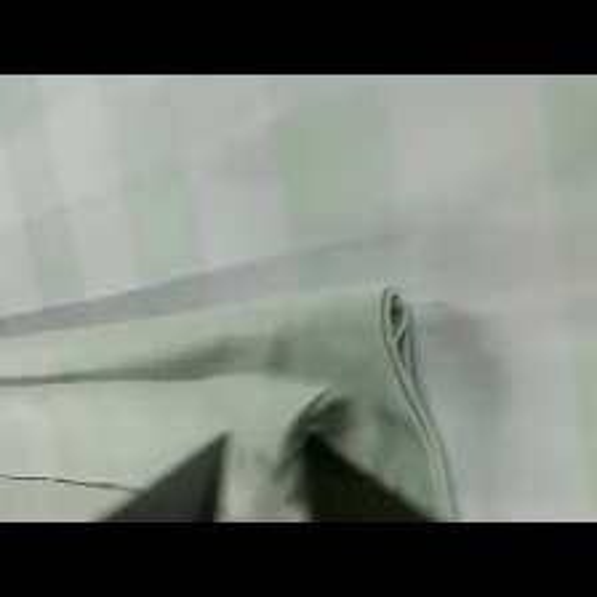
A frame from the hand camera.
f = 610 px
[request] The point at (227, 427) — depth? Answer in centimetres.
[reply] About 22 centimeters.
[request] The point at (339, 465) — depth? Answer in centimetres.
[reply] About 16 centimeters.
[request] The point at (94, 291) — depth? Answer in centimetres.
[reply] About 29 centimeters.
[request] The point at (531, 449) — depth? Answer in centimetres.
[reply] About 18 centimeters.
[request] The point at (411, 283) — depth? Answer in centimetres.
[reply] About 19 centimeters.
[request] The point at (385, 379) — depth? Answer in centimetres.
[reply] About 19 centimeters.
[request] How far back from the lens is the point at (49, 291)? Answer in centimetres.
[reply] About 32 centimeters.
